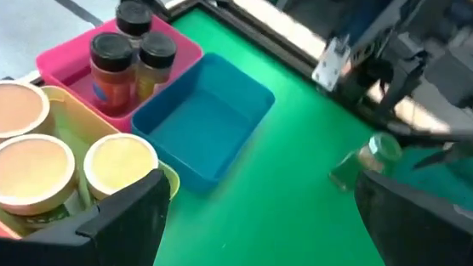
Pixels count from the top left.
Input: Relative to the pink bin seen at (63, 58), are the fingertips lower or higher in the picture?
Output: lower
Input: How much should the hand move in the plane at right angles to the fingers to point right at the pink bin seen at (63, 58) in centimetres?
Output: left by 22.5 cm, up by 2.9 cm
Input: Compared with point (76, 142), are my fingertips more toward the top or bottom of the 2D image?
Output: bottom
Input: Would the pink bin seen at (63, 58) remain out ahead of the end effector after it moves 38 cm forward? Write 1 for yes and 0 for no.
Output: 0
